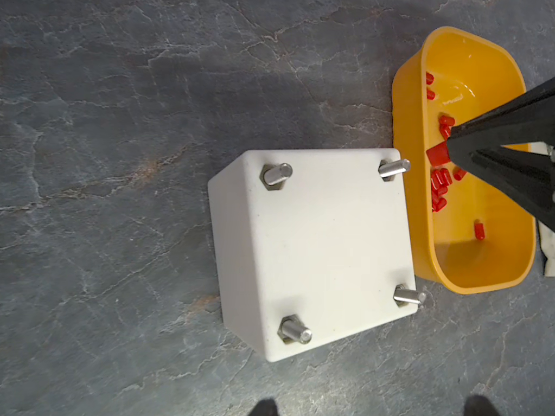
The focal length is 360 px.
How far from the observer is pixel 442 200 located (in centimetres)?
37.8

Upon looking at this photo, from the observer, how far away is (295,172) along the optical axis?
8.28 inches

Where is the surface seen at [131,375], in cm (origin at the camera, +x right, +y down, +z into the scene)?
(-9.4, 10.7, 27.9)

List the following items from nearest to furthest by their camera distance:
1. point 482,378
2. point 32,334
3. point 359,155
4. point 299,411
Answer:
point 359,155
point 32,334
point 299,411
point 482,378

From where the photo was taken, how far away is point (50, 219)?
27.3 centimetres

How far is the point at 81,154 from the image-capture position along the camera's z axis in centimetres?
28.1

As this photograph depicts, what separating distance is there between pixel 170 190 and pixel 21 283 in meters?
0.098

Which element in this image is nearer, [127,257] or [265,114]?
[127,257]

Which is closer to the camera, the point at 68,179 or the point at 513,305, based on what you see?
the point at 68,179

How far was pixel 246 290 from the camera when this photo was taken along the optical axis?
0.733ft

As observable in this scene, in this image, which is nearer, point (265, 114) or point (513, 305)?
point (265, 114)

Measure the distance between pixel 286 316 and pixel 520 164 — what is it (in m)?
0.139

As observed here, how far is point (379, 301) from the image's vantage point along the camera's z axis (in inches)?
8.85

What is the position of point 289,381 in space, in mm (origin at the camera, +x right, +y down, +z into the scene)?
(13, 138, 314)

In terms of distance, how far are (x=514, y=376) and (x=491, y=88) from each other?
1.127 ft

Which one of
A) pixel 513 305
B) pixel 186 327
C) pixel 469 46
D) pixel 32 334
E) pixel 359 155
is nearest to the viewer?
pixel 359 155

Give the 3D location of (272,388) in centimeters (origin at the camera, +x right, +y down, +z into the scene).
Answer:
(-0.1, 14.0, 31.0)

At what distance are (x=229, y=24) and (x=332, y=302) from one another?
23.3 centimetres

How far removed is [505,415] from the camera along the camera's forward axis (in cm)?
40.1

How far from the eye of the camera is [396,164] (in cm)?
22.6

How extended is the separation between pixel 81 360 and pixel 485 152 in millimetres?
273

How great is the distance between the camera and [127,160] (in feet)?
0.950

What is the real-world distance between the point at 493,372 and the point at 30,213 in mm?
468
